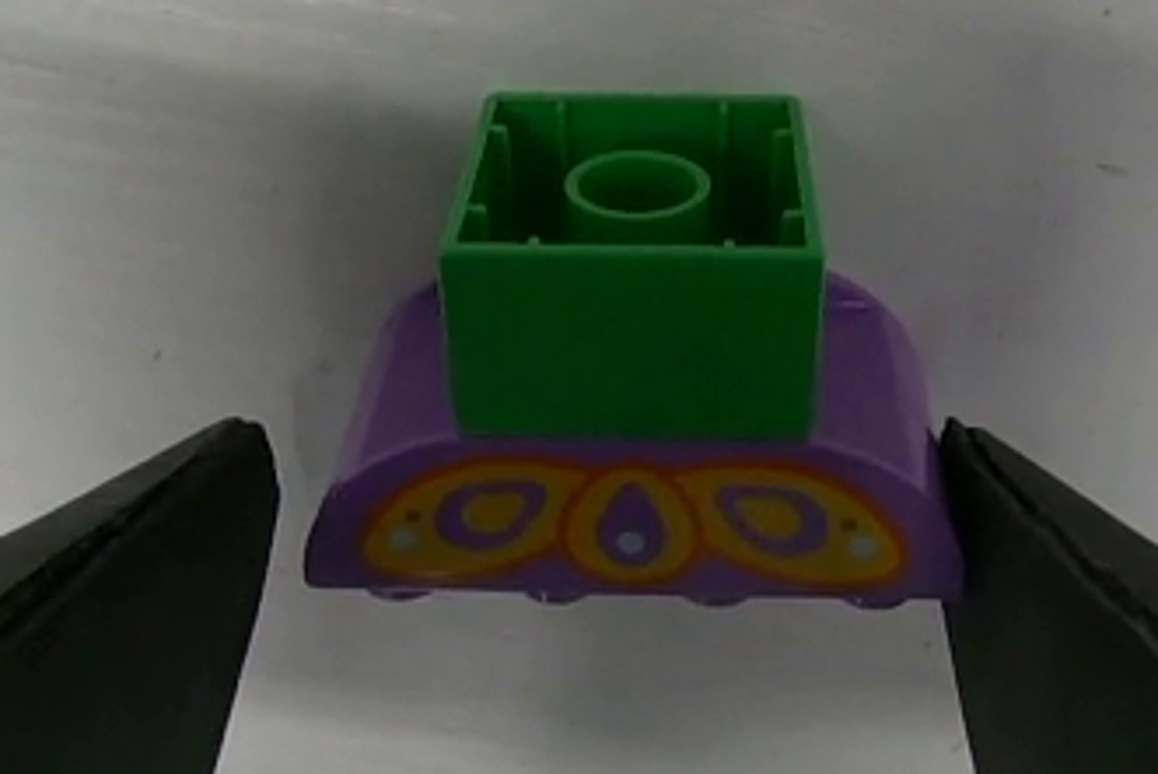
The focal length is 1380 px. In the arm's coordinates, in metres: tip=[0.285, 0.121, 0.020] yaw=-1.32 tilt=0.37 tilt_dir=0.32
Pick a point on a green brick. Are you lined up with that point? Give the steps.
Green brick: pixel (631, 253)
Where the gripper would land: (601, 460)
Gap right in the picture: about 0.005 m
Gap up in the picture: about 0.036 m
Picture right, in the arm's axes = (cos(yaw), sin(yaw)) = (cos(-1.32), sin(-1.32)) = (0.248, -0.969)
Picture up, in the arm's axes = (-sin(yaw), cos(yaw)) = (0.969, 0.248)
Move = gap right * picture right + gap up * picture up = 0.005 * (0.248, -0.969) + 0.036 * (0.969, 0.248) = (0.036, 0.004) m
New position = tip + move = (0.285, 0.121) + (0.036, 0.004) = (0.321, 0.125) m
Length of the move = sqrt(0.036^2 + 0.004^2) = 0.036 m
Lined up (within 0.02 m)? 0.036 >= 0.02, so no
